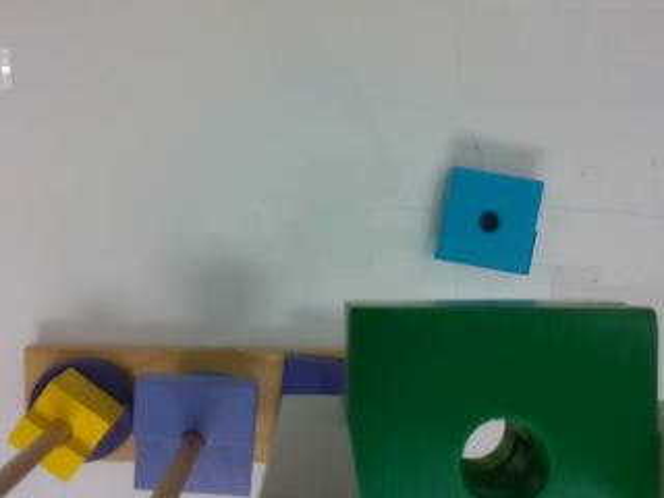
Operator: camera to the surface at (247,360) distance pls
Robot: 481 mm
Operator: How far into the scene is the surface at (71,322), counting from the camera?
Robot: 494 mm
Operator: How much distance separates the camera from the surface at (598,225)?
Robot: 500 mm
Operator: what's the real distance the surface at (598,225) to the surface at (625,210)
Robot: 23 mm
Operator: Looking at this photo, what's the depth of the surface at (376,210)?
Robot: 495 mm
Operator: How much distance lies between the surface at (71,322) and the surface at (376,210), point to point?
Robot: 251 mm
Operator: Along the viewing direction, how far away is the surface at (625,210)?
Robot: 500 mm
